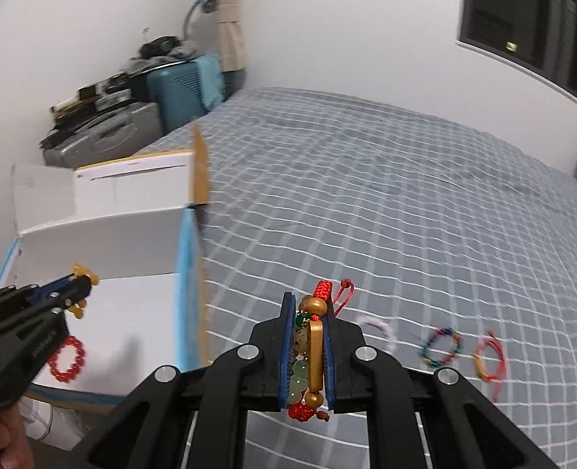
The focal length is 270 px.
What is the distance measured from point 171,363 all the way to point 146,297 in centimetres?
11.7

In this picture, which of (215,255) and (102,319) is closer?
(102,319)

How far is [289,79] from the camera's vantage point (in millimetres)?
1099

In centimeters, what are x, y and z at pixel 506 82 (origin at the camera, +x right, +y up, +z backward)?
(88.2, 63.9, -68.0)

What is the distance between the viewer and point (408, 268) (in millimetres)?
411

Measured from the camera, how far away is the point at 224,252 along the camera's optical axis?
43.1cm

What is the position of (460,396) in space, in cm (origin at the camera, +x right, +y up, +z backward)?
(4.6, -4.5, -5.1)

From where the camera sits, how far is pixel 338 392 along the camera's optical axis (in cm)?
6.5

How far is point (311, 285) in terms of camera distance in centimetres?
38.3

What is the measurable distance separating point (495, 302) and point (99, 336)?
0.63 metres

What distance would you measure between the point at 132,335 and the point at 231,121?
0.82 metres

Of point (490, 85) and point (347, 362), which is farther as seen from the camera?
point (490, 85)

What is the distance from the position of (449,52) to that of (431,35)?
0.10 metres

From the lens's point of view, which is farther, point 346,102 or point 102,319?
point 346,102

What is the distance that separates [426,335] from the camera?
312 mm

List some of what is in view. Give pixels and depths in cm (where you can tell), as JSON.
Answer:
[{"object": "red cord bracelet", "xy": [316, 346]}, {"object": "grid bedspread", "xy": [411, 214], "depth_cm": 54.4}]

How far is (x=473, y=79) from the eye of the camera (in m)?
0.75

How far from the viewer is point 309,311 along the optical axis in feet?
0.36
